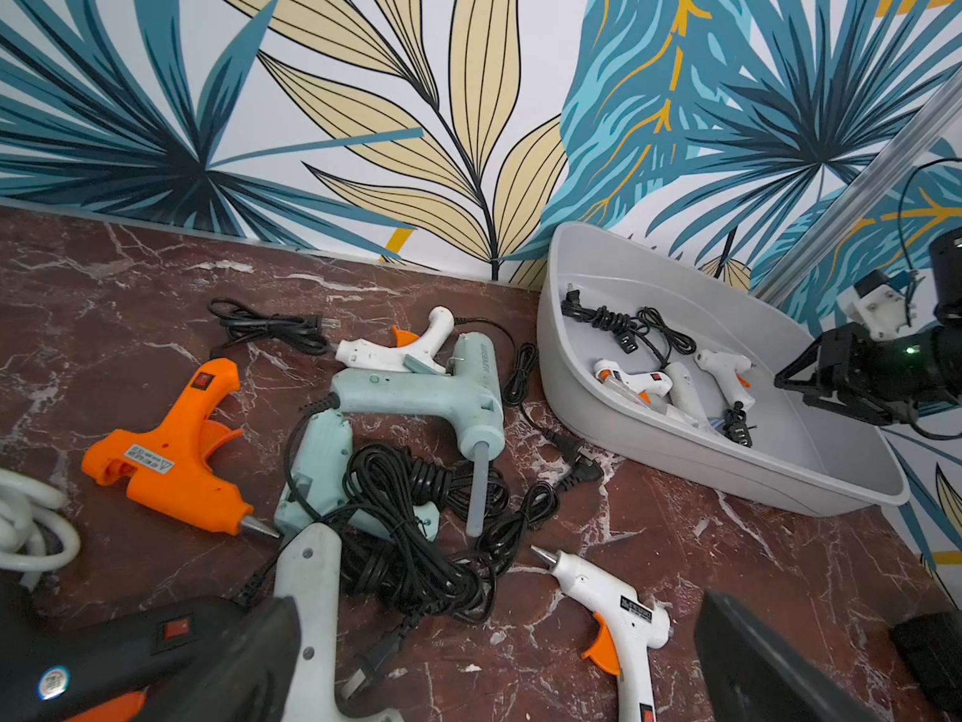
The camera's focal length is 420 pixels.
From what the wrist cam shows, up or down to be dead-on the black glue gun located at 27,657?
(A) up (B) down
B
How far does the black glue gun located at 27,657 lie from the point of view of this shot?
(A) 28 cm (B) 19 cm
B
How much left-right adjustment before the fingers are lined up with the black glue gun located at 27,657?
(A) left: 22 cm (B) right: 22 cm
A
